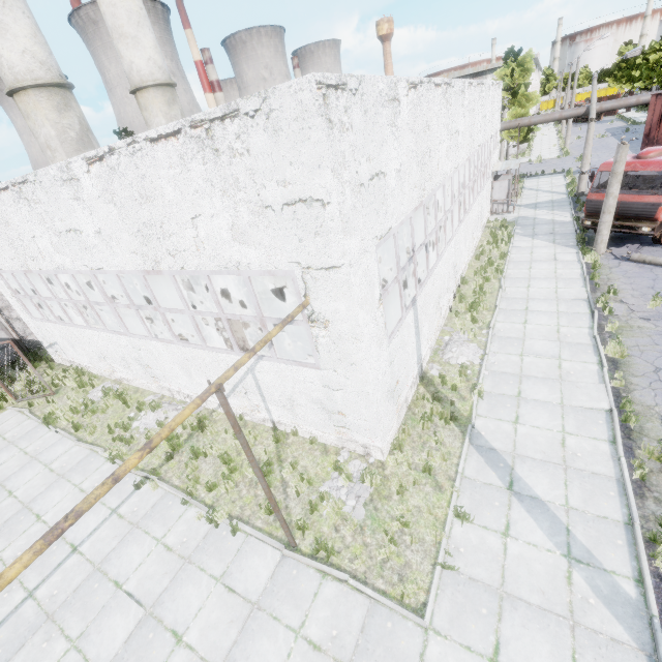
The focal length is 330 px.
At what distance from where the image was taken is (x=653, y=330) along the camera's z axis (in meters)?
10.5

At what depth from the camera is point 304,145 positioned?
4980mm

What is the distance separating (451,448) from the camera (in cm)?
834

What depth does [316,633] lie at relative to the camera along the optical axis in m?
5.77

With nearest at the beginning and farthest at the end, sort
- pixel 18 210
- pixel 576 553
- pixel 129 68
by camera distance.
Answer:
pixel 576 553, pixel 18 210, pixel 129 68

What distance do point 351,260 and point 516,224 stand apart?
1994cm

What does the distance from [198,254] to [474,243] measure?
624 inches

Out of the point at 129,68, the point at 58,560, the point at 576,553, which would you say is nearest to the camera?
the point at 576,553

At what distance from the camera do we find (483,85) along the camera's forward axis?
16.3 metres

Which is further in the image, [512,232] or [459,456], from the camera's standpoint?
[512,232]

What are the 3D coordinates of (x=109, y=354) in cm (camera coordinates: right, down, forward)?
(-892, 94, 1331)

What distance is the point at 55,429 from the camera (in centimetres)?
1216

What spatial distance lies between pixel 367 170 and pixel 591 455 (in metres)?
7.88

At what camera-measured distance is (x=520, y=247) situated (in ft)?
59.0

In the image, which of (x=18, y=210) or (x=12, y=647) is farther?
(x=18, y=210)

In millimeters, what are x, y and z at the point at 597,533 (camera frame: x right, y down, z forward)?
(4976, 3778, 6184)

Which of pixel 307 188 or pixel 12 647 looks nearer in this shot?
pixel 307 188

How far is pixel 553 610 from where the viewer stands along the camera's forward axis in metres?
5.40

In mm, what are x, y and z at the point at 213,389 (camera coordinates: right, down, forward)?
(-1682, 837, 4742)

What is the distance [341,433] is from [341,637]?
393cm

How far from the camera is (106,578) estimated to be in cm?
730

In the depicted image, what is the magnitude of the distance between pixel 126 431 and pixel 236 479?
17.1ft

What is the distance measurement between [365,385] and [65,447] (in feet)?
36.3
